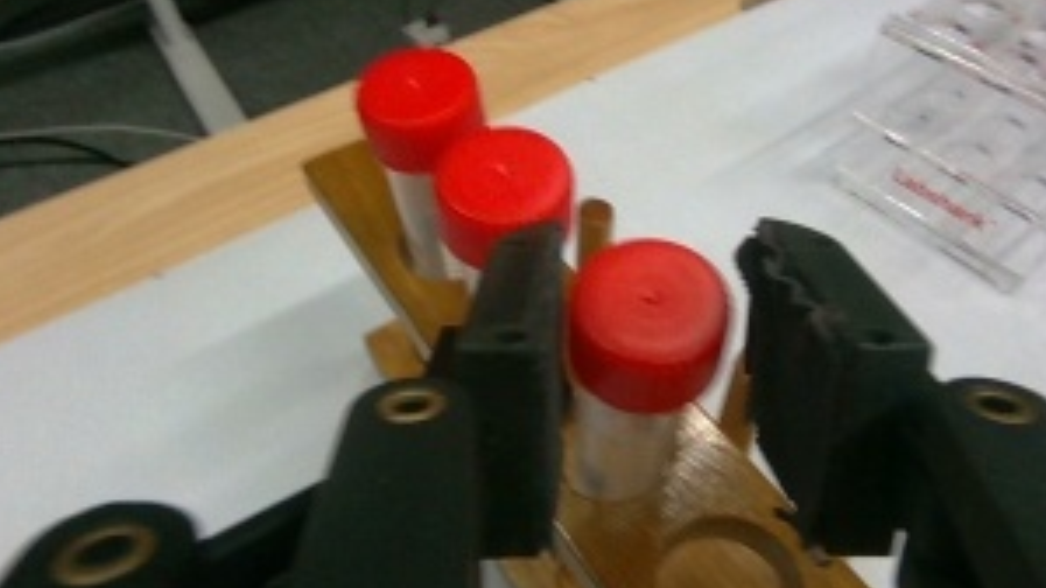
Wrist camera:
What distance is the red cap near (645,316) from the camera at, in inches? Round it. It's about 3 inches away.
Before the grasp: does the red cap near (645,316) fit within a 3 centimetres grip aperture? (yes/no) Yes
